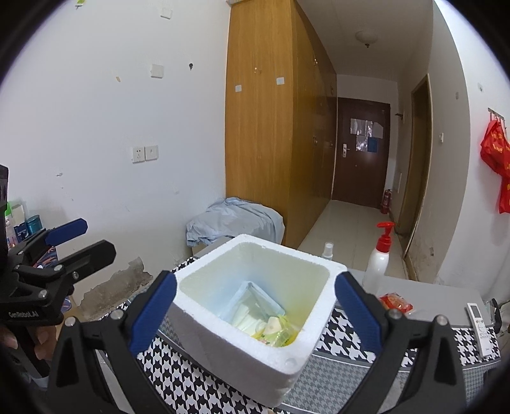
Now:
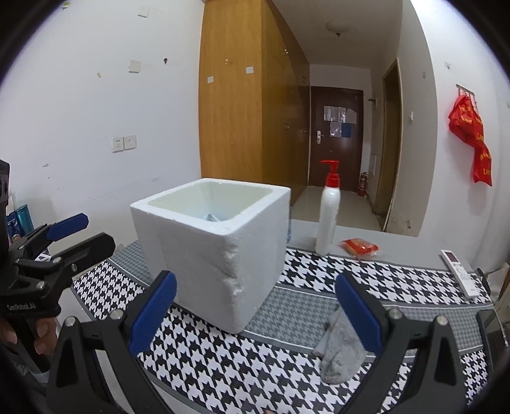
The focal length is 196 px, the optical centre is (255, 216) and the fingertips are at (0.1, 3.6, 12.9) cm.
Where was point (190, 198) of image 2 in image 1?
[227, 262]
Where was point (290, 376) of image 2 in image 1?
out of view
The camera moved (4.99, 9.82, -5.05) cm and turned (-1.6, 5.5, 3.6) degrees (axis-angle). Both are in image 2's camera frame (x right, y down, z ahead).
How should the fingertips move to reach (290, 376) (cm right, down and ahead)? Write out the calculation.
Match in image 1: out of view, so can't triangulate
Depth by eye: about 17.0 cm
Right of the camera: about 4.2 cm
Down from the camera: about 18.9 cm
From the fingertips = (right, down, depth) - fingertips = (4.2, 18.9, 17.0) - (0.1, 3.6, 12.9) = (4.1, 15.3, 4.1) cm
Would closing now pinch that exact spot? no
